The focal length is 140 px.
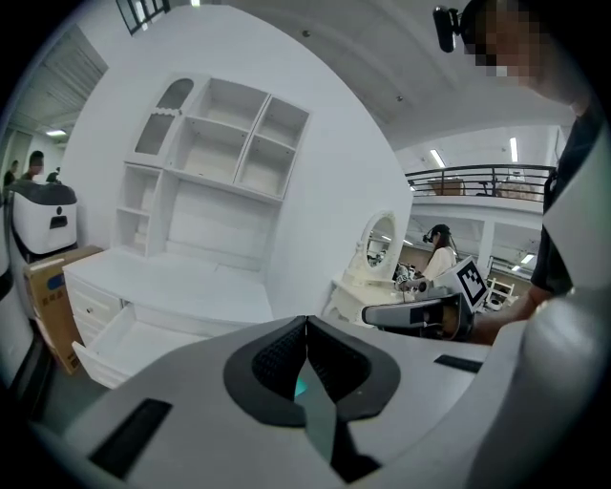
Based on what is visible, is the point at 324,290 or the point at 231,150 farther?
the point at 324,290

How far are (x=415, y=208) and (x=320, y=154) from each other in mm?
3699

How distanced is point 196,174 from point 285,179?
0.50m

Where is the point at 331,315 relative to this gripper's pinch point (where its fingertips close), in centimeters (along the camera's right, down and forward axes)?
(25.7, 64.6, 121.7)

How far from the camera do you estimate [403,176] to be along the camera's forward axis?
59.67 inches

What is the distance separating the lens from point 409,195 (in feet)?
5.30

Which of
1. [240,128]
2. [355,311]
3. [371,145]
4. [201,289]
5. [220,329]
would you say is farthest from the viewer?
[371,145]

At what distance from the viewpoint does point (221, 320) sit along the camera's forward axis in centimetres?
45.2

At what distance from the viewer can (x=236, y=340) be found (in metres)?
0.07

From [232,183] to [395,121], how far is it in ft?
21.04

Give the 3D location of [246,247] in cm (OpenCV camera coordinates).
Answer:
(-41.2, 2.2, 98.7)

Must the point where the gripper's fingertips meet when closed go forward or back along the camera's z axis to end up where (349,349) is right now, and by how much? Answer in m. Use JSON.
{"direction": "back", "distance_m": 0.047}

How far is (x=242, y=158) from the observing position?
2.211ft

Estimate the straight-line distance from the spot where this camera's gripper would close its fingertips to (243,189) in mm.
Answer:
775

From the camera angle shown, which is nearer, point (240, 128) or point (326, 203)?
point (240, 128)

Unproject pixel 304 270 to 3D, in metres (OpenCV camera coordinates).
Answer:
(-0.006, 0.218, 1.193)

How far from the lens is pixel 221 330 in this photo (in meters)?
0.47

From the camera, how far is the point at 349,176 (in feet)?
3.93

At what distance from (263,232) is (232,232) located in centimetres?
21.3

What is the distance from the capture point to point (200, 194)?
2.654 feet

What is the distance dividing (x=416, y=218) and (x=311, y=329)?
4803 mm

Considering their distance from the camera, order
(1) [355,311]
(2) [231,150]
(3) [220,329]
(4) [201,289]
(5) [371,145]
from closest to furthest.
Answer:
(3) [220,329] → (4) [201,289] → (2) [231,150] → (1) [355,311] → (5) [371,145]

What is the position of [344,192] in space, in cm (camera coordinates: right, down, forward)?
(34.7, -46.2, 120.8)

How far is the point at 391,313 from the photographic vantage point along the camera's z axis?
0.15 meters

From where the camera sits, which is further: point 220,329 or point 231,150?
point 231,150

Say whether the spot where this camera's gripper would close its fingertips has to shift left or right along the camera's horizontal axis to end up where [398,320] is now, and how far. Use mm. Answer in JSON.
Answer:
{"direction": "right", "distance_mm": 101}
